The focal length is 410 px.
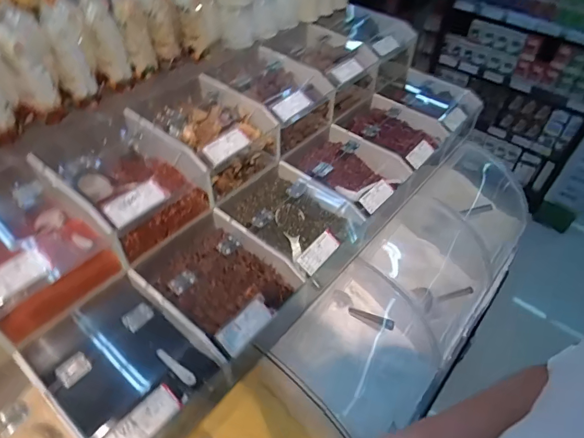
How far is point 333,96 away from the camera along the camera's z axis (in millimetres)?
955

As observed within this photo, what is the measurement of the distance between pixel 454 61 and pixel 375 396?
1.62m

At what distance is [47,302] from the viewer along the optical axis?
0.62m

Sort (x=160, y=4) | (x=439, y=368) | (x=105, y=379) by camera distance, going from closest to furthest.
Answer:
1. (x=105, y=379)
2. (x=160, y=4)
3. (x=439, y=368)

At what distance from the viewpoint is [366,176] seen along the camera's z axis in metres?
0.99

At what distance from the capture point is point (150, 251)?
72.7 cm

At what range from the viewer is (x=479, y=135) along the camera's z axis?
2.04 metres

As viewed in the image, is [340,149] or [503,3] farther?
[503,3]

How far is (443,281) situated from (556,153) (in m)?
1.22

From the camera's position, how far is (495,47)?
173.7 cm

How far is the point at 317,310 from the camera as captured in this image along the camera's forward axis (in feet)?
2.88

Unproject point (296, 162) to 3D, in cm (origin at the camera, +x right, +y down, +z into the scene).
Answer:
(1.0, -13.1, 94.0)

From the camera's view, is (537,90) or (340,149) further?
(537,90)

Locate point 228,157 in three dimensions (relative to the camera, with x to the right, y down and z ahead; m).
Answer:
(-0.122, -0.117, 0.777)

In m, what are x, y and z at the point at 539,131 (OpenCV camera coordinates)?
(1.156, -0.408, 1.904)

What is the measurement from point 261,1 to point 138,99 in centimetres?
47.1

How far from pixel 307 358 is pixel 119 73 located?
2.294ft

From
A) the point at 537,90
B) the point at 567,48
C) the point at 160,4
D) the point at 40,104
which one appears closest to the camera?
the point at 40,104

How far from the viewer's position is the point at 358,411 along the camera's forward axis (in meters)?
0.83

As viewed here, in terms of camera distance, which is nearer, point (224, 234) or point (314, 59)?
point (224, 234)

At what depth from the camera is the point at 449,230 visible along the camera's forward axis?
1101mm

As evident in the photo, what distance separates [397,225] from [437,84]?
15.28 inches

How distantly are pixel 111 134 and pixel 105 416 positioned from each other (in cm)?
58.6
